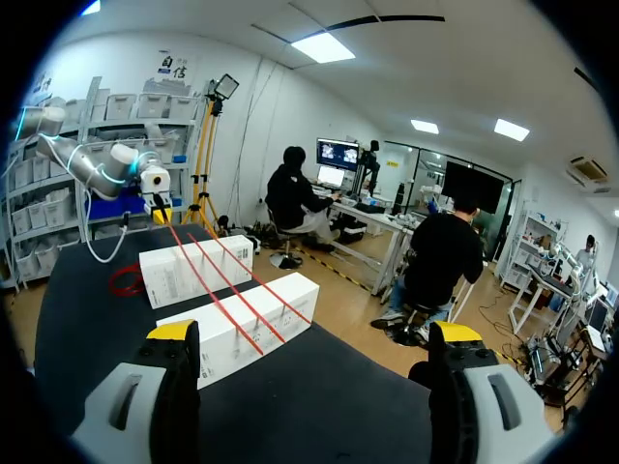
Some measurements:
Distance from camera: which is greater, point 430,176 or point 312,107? Point 430,176
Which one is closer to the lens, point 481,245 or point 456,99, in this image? Point 481,245
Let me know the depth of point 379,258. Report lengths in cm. 295 cm
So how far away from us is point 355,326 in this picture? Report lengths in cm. 147 cm
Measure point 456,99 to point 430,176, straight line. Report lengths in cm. 329 cm
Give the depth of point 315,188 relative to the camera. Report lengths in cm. 236 cm
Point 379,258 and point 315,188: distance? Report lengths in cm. 144 cm
